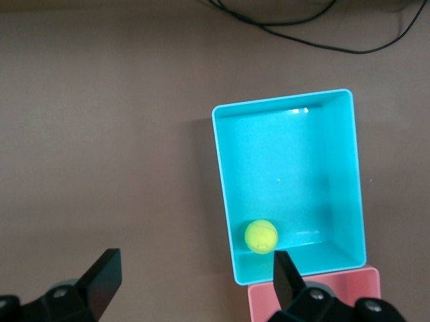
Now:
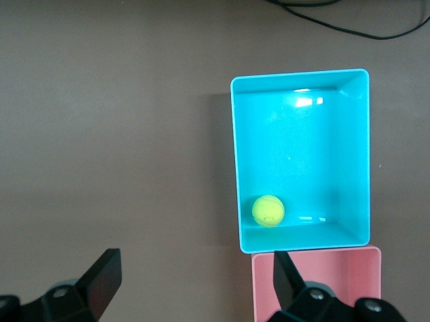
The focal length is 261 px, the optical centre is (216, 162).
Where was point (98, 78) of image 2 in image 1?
[75, 111]
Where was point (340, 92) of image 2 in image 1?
[325, 109]
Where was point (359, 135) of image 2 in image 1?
[347, 154]
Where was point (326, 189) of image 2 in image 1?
[318, 208]
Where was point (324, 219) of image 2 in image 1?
[319, 240]
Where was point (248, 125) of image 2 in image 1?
[234, 149]
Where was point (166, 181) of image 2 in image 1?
[154, 212]
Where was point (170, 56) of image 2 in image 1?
[148, 84]
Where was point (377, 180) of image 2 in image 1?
[369, 195]
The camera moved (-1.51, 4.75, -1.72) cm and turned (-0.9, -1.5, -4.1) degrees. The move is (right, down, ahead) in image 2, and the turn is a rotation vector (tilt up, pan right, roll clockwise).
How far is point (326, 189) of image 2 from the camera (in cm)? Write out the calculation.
Same point in image 1: (318, 208)
Lens distortion: small
With the camera's turn undone = (318, 208) rotated by (0.9, 1.5, 4.1) degrees = (322, 212)
Parallax in y = 212 - 189 = 23 px
Pixels from centre = 212 - 162 = 50 px
Depth = (focal length * move down - pixels from centre * move ahead) / parallax = (261 * 4.75 - 50 * (-1.72)) / 23 = (1239.75 - (-86)) / 23 = 1325.75 / 23 = 57.6 cm
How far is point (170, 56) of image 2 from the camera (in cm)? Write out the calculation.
Same point in image 1: (148, 84)
Lens distortion: small
With the camera's turn undone = (148, 84) rotated by (0.9, 1.5, 4.1) degrees = (161, 76)
Parallax in y = 76 - 56 = 20 px
Pixels from centre = 76 - 162 = -86 px
Depth = (focal length * move down - pixels from centre * move ahead) / parallax = (261 * 4.75 - (-86) * (-1.72)) / 20 = (1239.75 - 147.92) / 20 = 1091.83 / 20 = 54.6 cm
